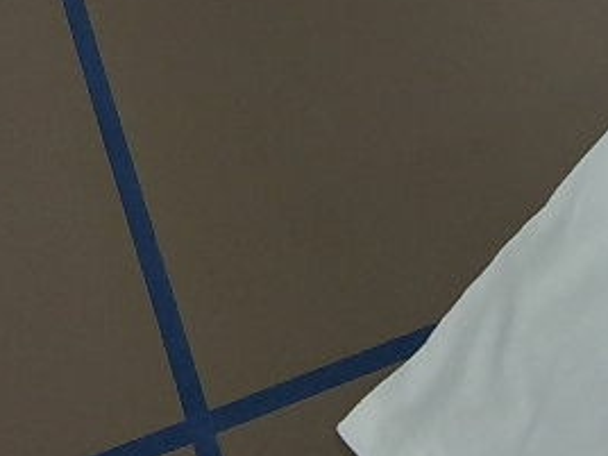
Could you tell me how far apart point 448,182 and point 575,112 really are? Tell me briefly.
roughly 6.9 centimetres
At what distance from the camera does point 527,85 appear? Answer in a sentence.
I'd estimate 48.6 centimetres.
From the camera's point of view, is point 10,368 more than 60 centimetres away?
No.
